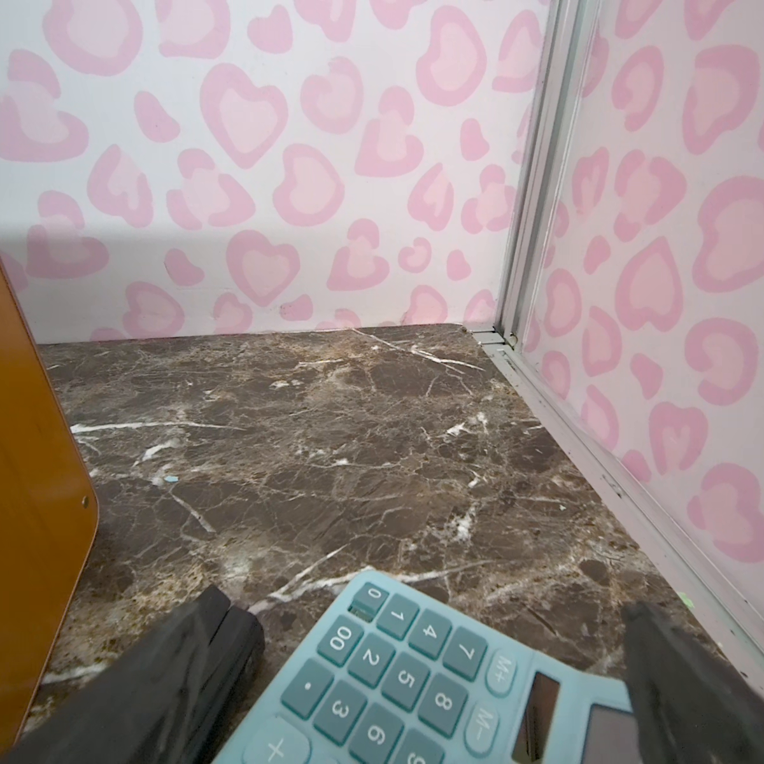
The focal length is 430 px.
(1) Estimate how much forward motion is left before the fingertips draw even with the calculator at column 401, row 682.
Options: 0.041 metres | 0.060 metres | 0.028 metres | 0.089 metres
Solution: 0.041 metres
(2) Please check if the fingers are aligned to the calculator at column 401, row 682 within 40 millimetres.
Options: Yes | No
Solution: No
